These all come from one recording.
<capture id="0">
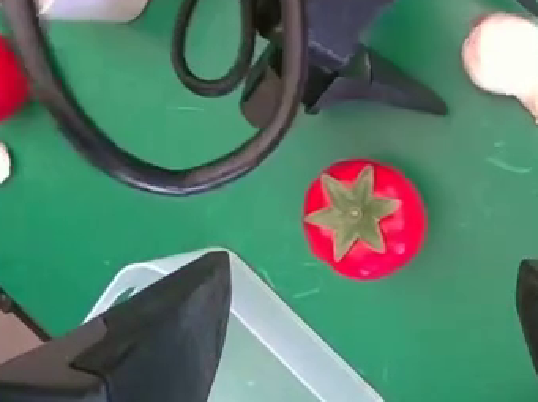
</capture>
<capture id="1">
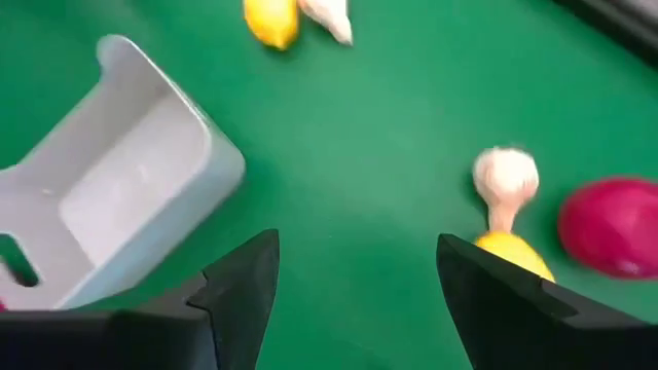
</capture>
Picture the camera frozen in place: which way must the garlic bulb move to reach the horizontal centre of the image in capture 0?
left
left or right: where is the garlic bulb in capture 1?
right
